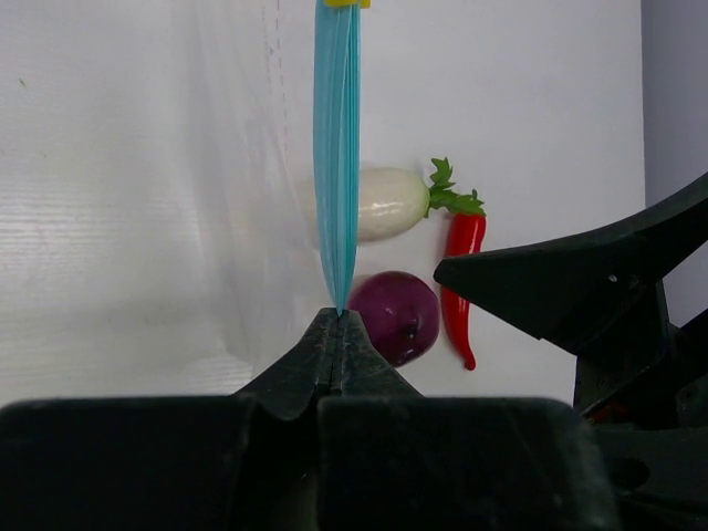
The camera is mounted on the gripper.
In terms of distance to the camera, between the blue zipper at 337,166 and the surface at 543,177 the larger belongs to the surface at 543,177.
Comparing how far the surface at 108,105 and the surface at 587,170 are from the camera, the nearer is the surface at 108,105.
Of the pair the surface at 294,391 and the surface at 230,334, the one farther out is the surface at 230,334.
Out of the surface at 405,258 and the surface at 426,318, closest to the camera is the surface at 426,318.
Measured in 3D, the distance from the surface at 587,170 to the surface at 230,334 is 48 centimetres.
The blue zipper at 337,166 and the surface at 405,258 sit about 29 centimetres from each other.
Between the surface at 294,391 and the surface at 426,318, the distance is 27 centimetres.
